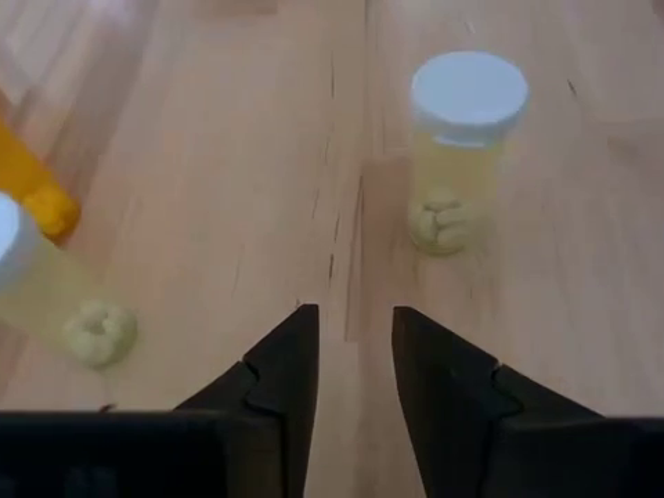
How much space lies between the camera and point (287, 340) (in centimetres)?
8.3

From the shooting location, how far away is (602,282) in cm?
14.2

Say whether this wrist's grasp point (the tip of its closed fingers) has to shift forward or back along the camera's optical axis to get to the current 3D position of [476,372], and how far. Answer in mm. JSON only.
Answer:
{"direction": "back", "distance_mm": 38}

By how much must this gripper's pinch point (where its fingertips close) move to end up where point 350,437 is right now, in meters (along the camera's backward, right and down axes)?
(-0.015, -0.003, 0.033)

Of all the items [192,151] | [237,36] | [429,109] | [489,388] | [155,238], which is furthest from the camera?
[237,36]

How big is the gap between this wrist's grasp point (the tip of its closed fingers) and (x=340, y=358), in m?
0.031

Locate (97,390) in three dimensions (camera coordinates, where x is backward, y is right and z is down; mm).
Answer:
(-138, -74, 44)

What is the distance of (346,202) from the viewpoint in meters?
0.167

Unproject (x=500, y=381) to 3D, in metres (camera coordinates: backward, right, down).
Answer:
(-0.068, 0.026, 0.020)

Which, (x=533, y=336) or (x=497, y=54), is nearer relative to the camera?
(x=533, y=336)

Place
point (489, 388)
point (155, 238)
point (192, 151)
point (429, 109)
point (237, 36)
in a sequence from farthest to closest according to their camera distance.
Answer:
point (237, 36), point (192, 151), point (155, 238), point (429, 109), point (489, 388)

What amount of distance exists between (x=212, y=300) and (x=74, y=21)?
204mm

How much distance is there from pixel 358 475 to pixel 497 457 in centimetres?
7.2

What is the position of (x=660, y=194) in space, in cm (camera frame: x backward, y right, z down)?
(-15.7, 11.4, -1.9)

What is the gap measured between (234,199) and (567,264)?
11.9 cm

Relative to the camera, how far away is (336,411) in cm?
12.9

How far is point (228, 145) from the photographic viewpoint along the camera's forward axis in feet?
0.615

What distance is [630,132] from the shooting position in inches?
6.80

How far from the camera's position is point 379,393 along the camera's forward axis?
0.130 m

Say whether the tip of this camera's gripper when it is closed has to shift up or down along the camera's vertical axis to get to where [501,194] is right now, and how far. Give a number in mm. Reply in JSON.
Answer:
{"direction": "up", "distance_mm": 40}

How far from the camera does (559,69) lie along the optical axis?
0.635 feet

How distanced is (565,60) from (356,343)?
15.7 centimetres

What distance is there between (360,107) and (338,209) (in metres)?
0.054

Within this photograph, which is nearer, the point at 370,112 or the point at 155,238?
the point at 155,238

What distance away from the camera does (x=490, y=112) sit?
0.329ft

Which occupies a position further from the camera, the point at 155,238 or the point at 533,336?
the point at 155,238

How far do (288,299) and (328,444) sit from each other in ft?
0.154
